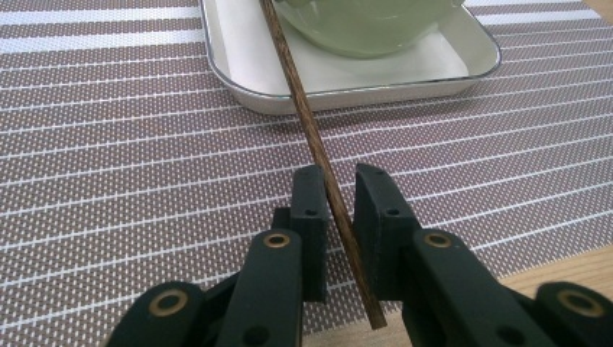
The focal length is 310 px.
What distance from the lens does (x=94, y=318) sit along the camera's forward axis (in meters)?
0.10

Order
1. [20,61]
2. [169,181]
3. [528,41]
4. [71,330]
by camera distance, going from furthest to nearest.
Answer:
[528,41] → [20,61] → [169,181] → [71,330]

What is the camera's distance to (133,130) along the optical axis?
135 millimetres

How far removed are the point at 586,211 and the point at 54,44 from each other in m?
0.27

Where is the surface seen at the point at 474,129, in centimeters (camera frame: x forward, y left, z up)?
(16.0, -8.6, 2.3)

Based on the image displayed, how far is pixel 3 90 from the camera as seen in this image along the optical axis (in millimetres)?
138

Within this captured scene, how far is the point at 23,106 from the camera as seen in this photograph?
134mm

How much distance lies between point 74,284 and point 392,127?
14.1 centimetres

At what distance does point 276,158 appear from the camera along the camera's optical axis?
13.6 cm

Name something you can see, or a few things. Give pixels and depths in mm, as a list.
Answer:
- thin dark wooden chopstick (304, 109): 111 mm
- white tray (239, 87): 129 mm

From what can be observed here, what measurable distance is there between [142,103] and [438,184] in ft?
0.46

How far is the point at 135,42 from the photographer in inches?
6.43

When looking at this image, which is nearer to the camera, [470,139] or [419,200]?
[419,200]

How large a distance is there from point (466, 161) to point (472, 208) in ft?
0.08

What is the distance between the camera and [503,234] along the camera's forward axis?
130 millimetres

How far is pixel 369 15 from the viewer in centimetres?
13.6

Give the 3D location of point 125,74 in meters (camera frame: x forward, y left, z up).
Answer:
(0.151, 0.088, 0.048)

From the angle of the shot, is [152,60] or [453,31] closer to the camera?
[152,60]
